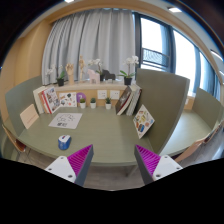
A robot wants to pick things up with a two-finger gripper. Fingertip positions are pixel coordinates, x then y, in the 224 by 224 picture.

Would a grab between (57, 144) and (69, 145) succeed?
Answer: Yes

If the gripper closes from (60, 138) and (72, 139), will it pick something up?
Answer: Yes

